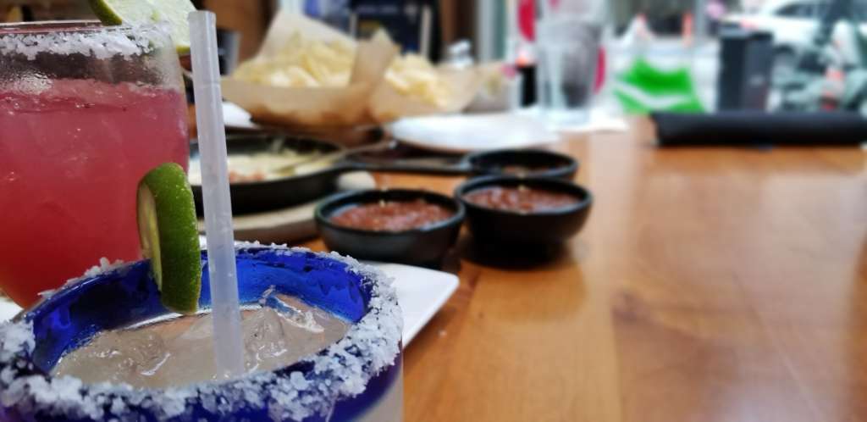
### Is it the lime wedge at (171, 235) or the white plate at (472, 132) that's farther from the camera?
white plate

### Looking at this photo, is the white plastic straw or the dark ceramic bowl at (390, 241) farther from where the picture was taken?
dark ceramic bowl

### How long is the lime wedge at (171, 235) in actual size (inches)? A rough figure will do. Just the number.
2

